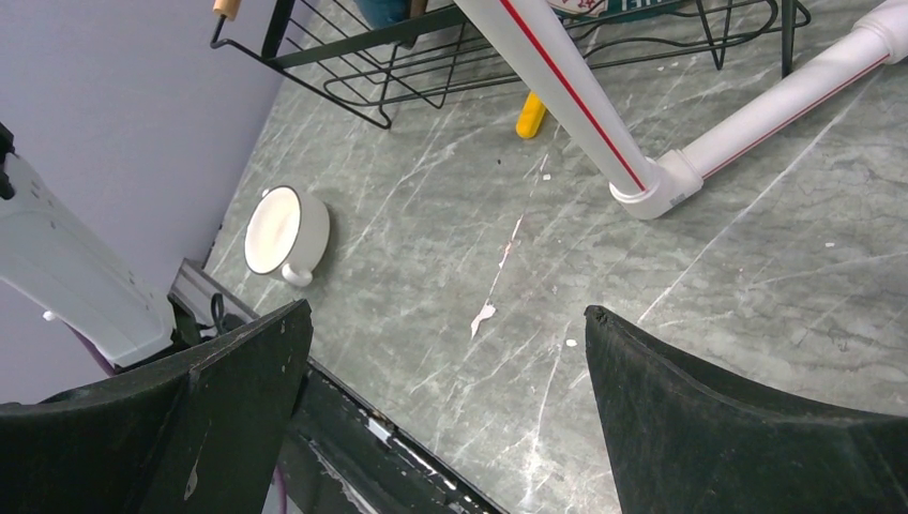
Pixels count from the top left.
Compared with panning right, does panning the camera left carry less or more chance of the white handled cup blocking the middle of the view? More.
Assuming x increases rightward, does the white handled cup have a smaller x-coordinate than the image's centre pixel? Yes.
